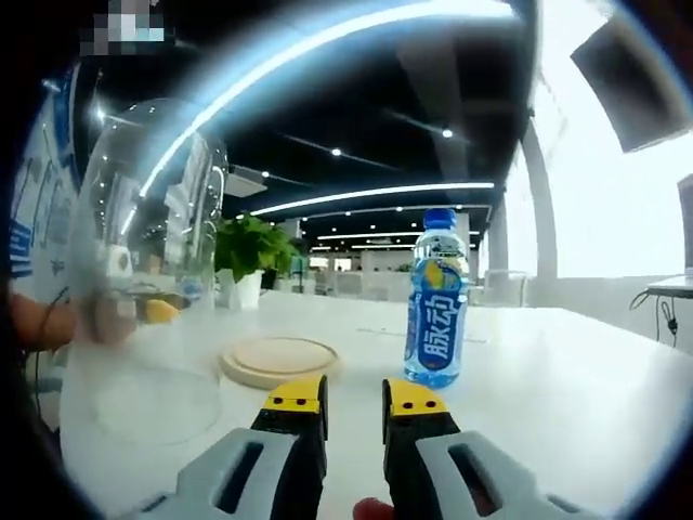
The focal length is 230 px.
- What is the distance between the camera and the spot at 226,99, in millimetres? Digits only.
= 1621
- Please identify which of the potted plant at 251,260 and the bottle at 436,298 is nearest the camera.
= bottle
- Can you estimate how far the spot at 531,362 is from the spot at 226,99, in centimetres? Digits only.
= 284.2
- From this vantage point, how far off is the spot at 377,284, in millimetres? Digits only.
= 1287
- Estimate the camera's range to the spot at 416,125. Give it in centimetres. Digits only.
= 252.7
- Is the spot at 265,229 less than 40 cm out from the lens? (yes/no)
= no
